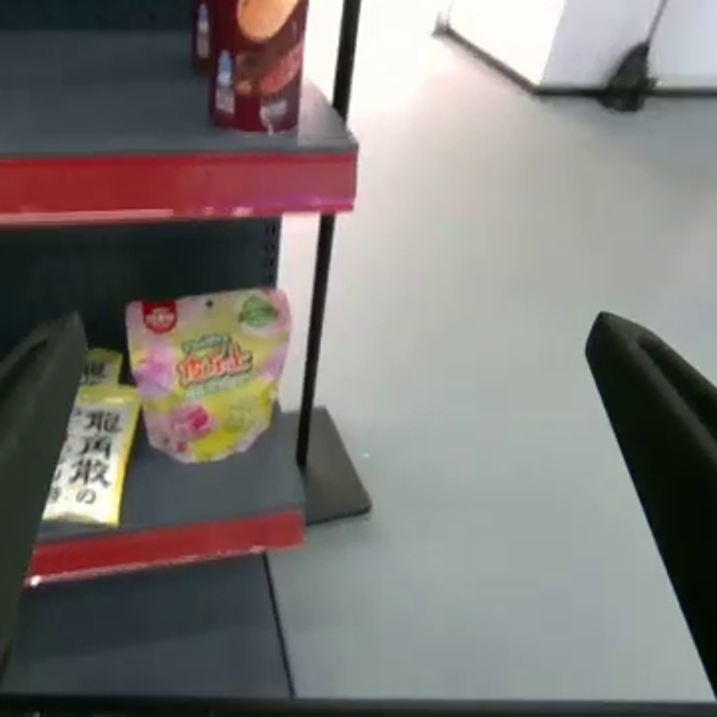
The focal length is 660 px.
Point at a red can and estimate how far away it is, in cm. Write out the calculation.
Location: (251, 92)
Edges: (214, 66), (301, 66)
Size in the image = 301 − 214 = 87 px
Real size ≈ 5.7 cm
Distance = focal length × real size ÷ size in the image = 660 × 5.7 ÷ 87 = 43.2 cm
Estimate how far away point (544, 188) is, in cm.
251.3
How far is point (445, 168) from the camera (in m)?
2.56
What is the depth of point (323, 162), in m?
0.44
